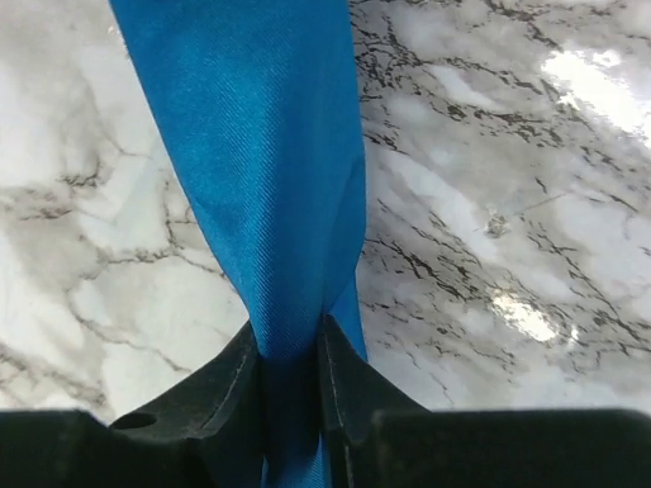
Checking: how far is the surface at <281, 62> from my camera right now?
approx. 9 cm
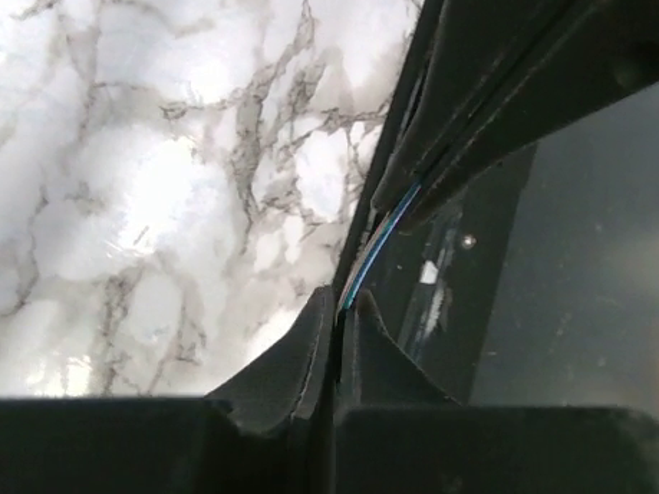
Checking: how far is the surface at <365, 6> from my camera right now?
approx. 36 cm
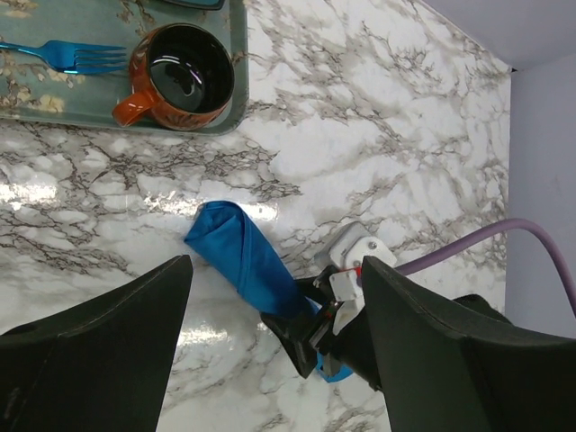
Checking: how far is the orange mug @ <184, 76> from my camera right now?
approx. 32 cm
